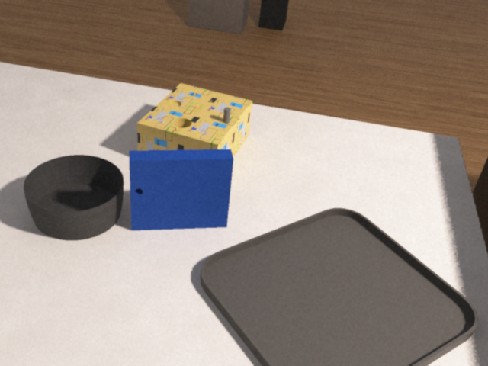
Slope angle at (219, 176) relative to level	90 degrees
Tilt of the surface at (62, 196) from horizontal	0 degrees
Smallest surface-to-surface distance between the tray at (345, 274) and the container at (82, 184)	14.8 centimeters
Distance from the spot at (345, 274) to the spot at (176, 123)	36.5 centimeters
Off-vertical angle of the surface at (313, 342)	90 degrees
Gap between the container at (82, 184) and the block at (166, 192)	1.3 centimeters
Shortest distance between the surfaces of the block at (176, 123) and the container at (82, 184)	9.0 centimeters
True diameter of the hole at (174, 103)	2.3 centimeters
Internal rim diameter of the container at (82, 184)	13.4 centimeters
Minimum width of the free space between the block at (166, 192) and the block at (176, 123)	8.4 centimeters
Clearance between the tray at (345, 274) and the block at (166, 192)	4.9 centimeters
